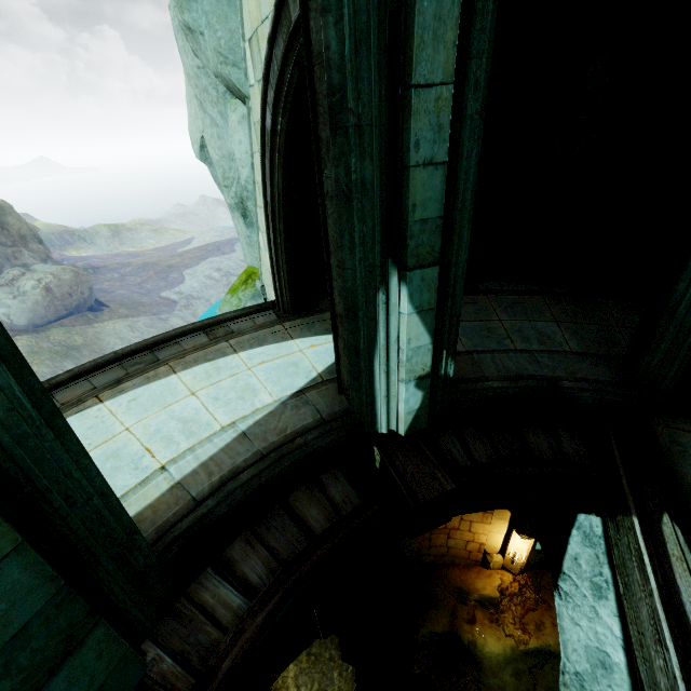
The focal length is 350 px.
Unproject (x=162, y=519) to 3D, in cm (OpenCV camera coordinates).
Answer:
(-167, 159, 316)

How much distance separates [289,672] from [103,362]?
1290cm

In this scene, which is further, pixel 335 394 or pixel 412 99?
pixel 335 394

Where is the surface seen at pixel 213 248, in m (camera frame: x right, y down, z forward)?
(-21.78, -15.92, 56.91)

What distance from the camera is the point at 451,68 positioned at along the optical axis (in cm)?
228

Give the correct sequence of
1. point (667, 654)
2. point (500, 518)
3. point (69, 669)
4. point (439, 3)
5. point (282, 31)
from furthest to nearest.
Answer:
point (500, 518) → point (282, 31) → point (667, 654) → point (439, 3) → point (69, 669)

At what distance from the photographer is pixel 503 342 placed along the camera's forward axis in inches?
208

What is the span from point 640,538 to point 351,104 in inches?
165

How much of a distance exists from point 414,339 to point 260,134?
346cm

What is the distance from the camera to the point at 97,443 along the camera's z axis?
4.05 meters

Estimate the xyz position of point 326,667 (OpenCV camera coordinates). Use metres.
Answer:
(-0.65, 11.16, 11.96)

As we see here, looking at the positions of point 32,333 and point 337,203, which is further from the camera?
point 32,333

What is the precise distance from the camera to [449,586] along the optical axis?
11125 mm

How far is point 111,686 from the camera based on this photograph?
2068 millimetres

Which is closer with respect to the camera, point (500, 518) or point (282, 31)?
point (282, 31)

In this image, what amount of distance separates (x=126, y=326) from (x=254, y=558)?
3809 centimetres

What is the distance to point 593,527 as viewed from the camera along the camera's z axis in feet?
14.7

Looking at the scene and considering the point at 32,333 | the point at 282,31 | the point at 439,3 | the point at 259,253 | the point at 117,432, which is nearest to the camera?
the point at 439,3

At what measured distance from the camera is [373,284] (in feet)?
10.0

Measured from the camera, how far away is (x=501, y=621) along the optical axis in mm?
10359

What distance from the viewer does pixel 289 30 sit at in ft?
10.0

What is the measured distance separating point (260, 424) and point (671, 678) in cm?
388

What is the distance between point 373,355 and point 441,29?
246 centimetres
